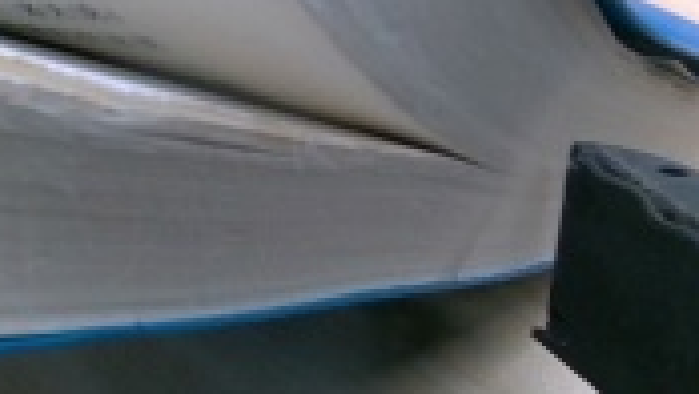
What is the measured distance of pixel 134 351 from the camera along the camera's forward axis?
0.16 meters

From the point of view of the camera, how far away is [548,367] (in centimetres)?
18.8

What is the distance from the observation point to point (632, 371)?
3.61 inches

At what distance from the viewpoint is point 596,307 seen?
3.80 inches

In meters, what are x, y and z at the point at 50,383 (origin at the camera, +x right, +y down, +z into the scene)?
(-0.053, 0.033, 0.149)

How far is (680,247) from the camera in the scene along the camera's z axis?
0.278 feet

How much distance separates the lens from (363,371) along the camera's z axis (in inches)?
6.81

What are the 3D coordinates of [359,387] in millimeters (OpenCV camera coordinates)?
(1, 36, 170)

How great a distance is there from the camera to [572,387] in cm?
18.6

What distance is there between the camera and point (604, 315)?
0.10m

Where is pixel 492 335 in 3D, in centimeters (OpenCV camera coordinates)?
(2.8, 2.8, 19.0)

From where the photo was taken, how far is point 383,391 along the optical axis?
171mm
